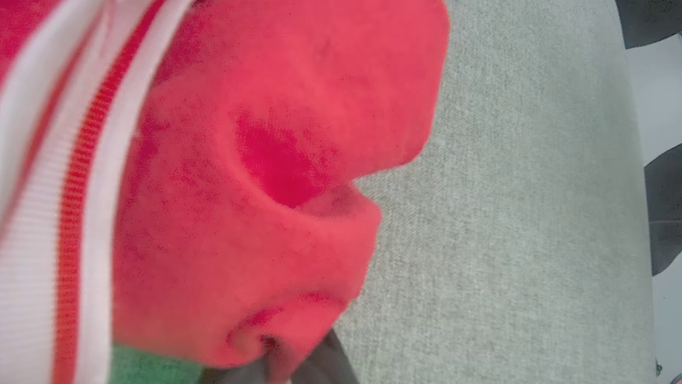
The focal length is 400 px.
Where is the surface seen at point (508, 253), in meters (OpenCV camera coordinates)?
(0.068, 0.026, 0.176)

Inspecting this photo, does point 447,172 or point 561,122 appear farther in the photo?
point 561,122

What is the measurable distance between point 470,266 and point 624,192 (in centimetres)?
13.9

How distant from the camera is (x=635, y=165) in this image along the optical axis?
260 millimetres

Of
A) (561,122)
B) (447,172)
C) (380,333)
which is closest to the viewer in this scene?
(380,333)

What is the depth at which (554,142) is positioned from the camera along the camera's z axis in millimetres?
218

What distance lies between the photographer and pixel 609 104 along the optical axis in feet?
0.862

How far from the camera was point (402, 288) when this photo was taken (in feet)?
0.466

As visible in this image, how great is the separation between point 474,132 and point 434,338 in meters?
0.094

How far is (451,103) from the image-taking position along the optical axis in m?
0.188

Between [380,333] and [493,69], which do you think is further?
[493,69]

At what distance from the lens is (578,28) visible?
0.868 ft

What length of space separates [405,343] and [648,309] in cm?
16.8

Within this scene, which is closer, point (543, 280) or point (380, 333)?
point (380, 333)

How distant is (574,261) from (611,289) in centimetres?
3.3

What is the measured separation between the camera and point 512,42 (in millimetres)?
226

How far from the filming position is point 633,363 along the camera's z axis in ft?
0.689

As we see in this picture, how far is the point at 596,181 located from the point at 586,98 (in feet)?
0.164

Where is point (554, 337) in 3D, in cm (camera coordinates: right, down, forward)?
(8.9, 6.2, 17.7)

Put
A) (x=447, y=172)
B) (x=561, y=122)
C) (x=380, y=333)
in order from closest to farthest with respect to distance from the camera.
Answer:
(x=380, y=333) < (x=447, y=172) < (x=561, y=122)

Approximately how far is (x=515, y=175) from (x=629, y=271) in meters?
0.093

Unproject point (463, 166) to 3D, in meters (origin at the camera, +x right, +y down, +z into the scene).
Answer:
(0.050, -0.010, 0.178)

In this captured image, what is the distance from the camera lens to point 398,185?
157 millimetres
